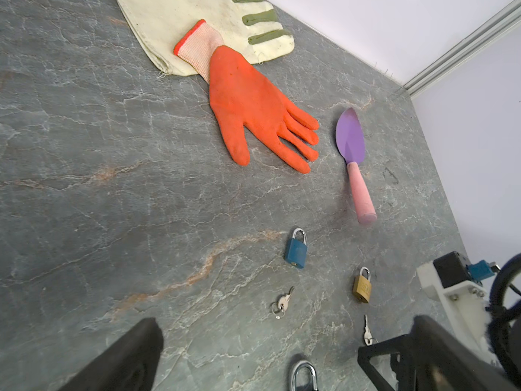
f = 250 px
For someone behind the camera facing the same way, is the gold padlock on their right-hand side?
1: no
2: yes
2
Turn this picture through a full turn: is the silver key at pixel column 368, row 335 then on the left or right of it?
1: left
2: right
2
